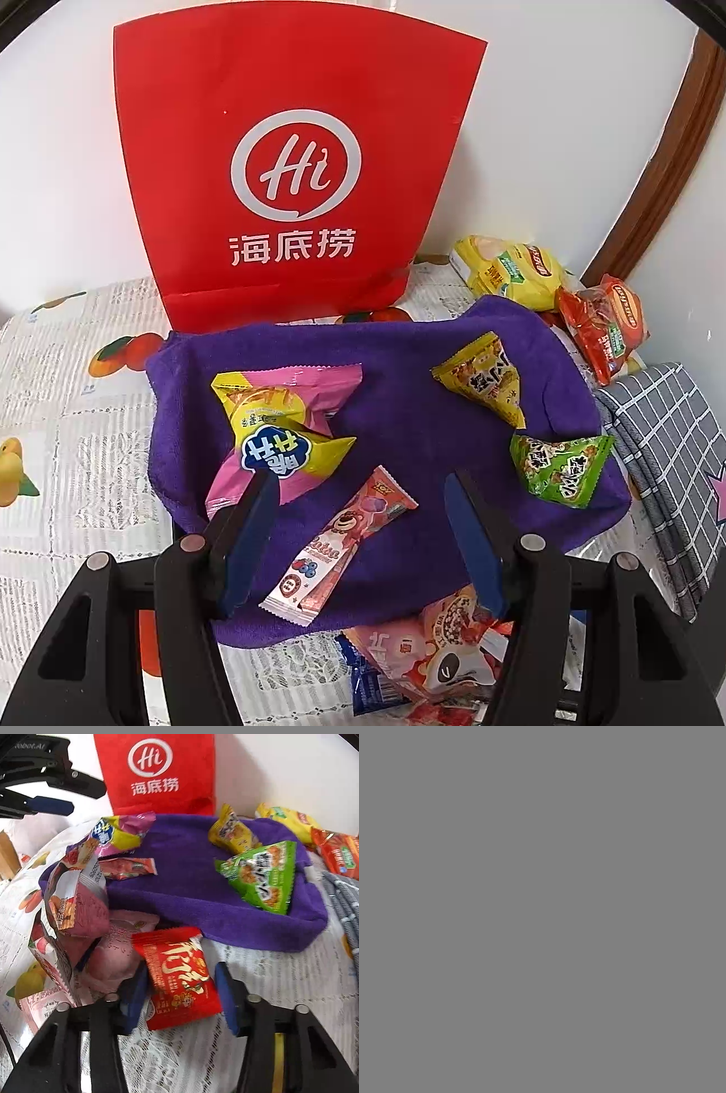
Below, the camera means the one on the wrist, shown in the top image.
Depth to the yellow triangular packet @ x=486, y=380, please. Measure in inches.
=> 10
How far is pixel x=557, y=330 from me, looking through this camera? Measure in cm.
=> 39
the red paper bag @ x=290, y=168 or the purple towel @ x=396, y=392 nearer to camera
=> red paper bag
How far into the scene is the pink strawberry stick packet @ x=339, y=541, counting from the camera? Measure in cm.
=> 17
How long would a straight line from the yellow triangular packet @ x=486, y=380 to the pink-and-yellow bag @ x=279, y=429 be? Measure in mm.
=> 165
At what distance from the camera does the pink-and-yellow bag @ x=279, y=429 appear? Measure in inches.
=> 7
